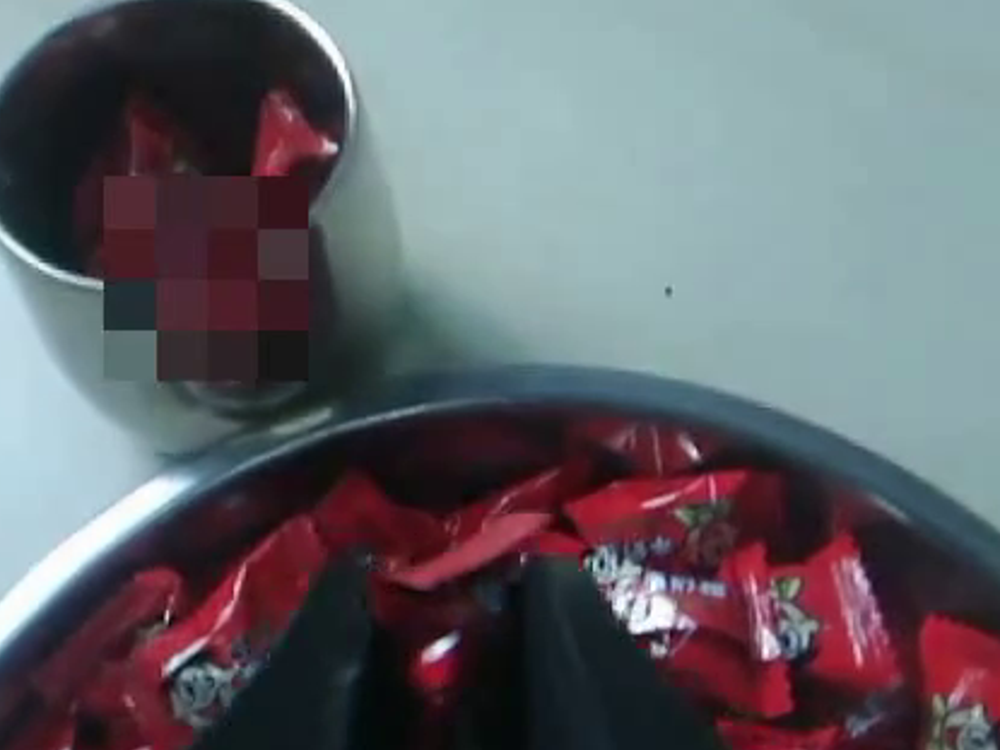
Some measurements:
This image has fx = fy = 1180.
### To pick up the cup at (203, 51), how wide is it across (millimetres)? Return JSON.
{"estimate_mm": 64}

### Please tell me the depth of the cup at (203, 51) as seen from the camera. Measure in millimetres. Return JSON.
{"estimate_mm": 229}

